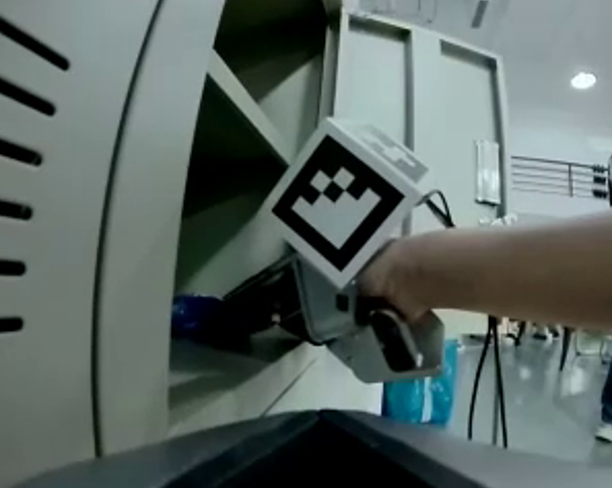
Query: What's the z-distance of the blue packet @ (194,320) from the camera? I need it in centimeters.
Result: Looks like 23.7 cm.
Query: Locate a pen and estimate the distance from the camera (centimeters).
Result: I'd need a view that shows the pen, and this one doesn't.
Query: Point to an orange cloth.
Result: I don't see an orange cloth.
